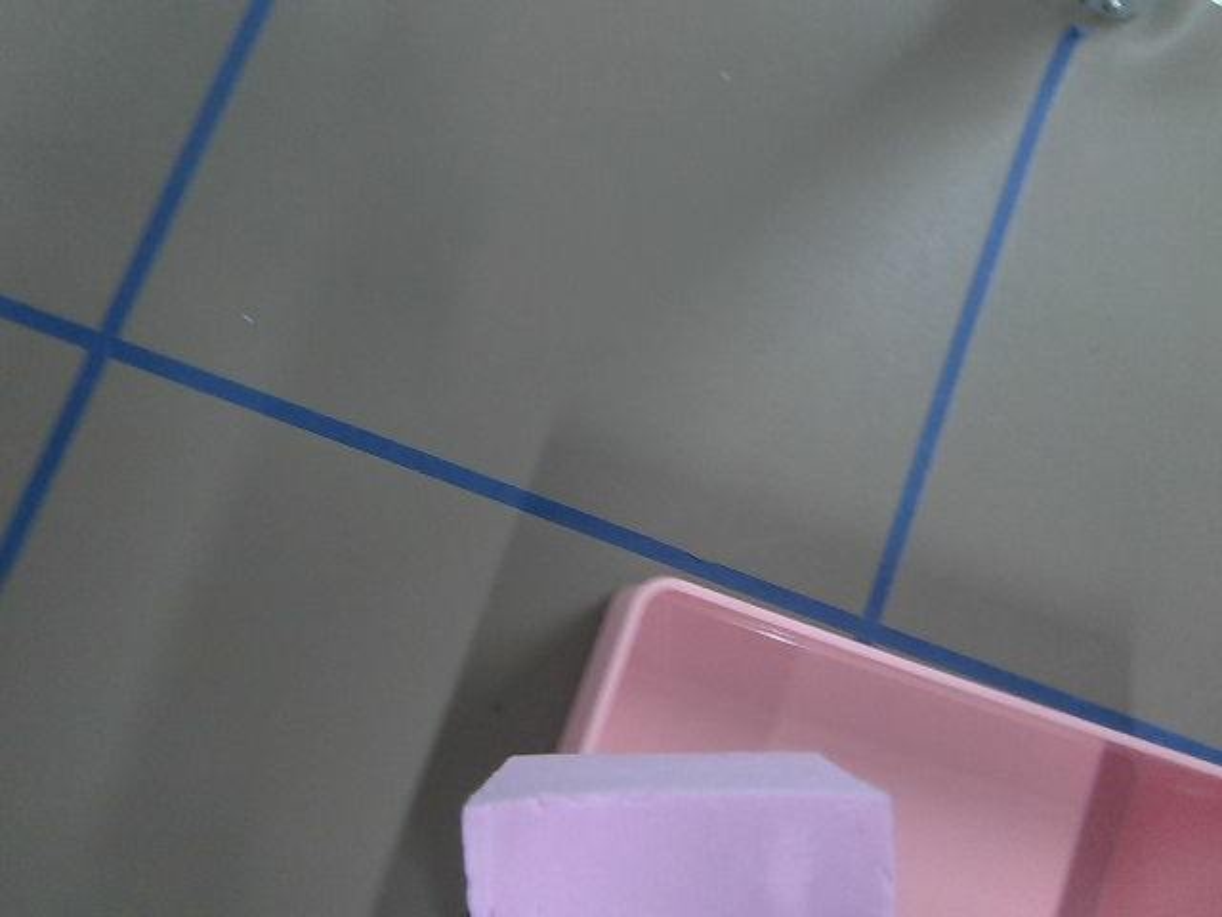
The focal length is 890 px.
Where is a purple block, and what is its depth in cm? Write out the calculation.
Pixel: (770, 831)
Opposite edges: (464, 834), (890, 834)
Span in pixels = 890 - 464 = 426 px
Actual span ~ 6.1 cm
Depth = focal length * actual span / span in pixels = 890 * 6.1 / 426 = 12.7 cm
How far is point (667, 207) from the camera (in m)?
0.459
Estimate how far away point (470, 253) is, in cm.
44.4
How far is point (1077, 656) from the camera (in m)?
0.478
